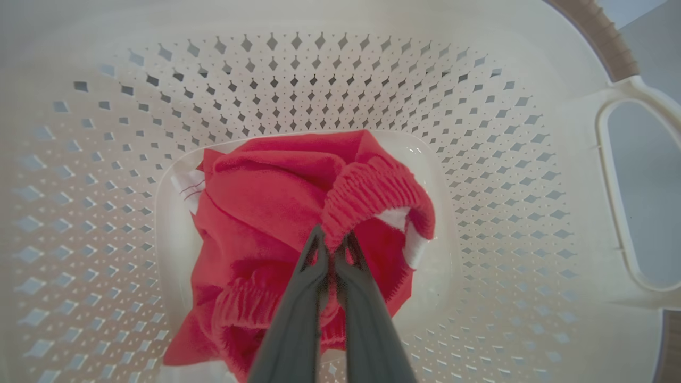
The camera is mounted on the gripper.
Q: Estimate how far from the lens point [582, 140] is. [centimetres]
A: 13.9
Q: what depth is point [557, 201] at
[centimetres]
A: 15.7
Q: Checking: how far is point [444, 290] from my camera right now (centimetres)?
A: 22.7
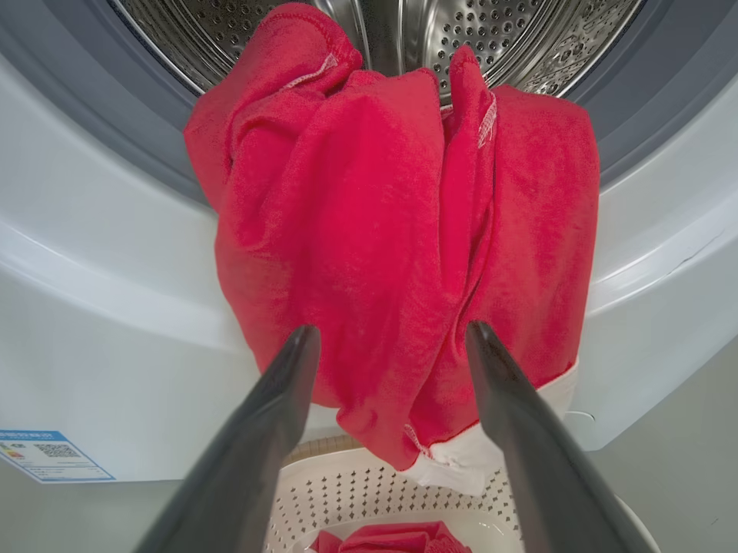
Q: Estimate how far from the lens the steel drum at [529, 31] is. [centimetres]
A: 42.1
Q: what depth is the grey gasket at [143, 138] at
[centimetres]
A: 17.4
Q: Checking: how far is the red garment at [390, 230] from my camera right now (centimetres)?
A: 14.8
